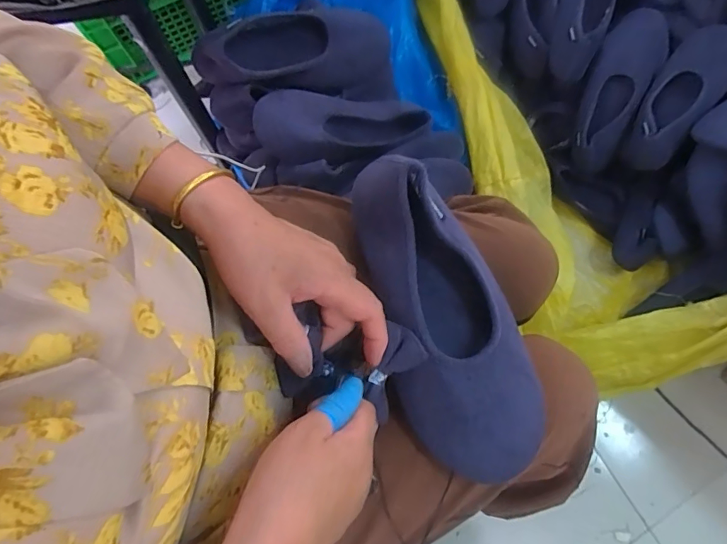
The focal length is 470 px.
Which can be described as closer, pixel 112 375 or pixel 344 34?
pixel 112 375

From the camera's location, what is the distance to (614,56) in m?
0.785

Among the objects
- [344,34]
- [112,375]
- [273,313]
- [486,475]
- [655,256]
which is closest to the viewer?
[112,375]

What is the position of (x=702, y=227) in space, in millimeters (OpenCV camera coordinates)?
(621, -81, 827)

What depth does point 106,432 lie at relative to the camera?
19.7cm

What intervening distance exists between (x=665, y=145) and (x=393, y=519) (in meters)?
0.774

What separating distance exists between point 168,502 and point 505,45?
899mm

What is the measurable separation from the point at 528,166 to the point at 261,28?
20.48 inches

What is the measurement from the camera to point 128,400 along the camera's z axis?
8.17 inches

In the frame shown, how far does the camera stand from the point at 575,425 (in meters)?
0.381

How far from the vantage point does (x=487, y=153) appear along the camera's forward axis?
2.412 ft

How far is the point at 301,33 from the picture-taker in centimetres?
61.9

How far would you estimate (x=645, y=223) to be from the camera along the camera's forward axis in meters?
0.843

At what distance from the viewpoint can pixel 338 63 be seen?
642 mm

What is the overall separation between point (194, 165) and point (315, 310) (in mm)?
129

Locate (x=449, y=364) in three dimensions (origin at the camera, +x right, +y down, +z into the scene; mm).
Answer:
(63, 66, 343)

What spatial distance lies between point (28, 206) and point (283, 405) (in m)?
0.217

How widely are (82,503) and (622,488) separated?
34.10 inches

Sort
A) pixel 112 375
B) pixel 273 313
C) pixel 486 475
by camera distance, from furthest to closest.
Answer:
pixel 486 475 > pixel 273 313 > pixel 112 375

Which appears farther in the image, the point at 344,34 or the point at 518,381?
the point at 344,34

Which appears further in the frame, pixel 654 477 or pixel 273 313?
pixel 654 477

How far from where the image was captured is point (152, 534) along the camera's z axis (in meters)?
0.242

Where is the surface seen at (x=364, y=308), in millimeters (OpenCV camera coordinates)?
(1, 24, 327)
